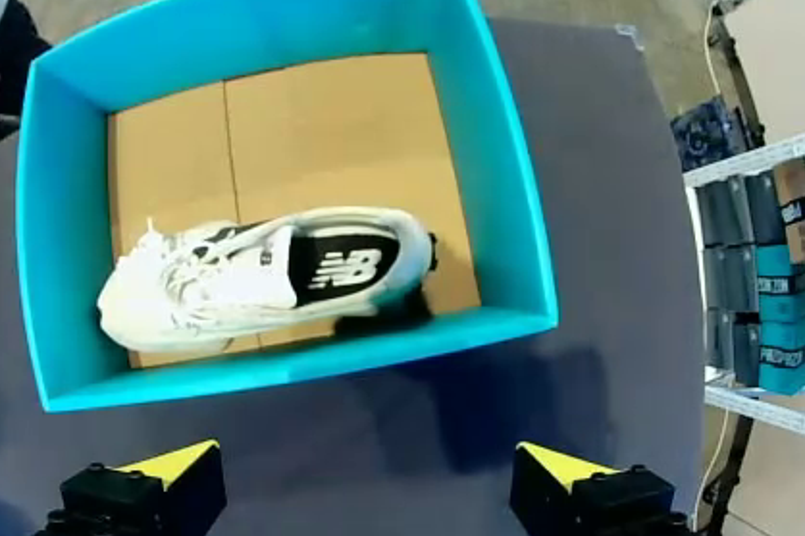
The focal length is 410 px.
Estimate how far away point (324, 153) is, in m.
0.364
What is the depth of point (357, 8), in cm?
28.4
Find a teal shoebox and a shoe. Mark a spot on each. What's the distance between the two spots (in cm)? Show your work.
Teal shoebox: pixel (357, 2), depth ≈ 27.6 cm
Shoe: pixel (203, 286), depth ≈ 27.1 cm
Gap across the image ≈ 26.6 cm
Depth gap = 27.6 - 27.1 = 0.5 cm
Total distance = sqrt(gap across the image^2 + depth gap^2) = sqrt(26.6^2 + 0.5^2) = 26.6 cm
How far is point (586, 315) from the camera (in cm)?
38.2
